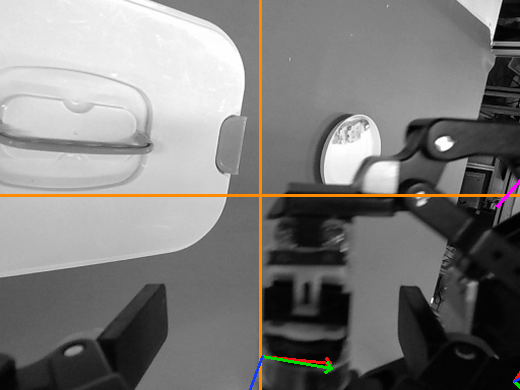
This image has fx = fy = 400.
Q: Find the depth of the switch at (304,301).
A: 6.4 in.
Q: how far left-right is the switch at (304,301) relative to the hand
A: Right by 0.4 in.
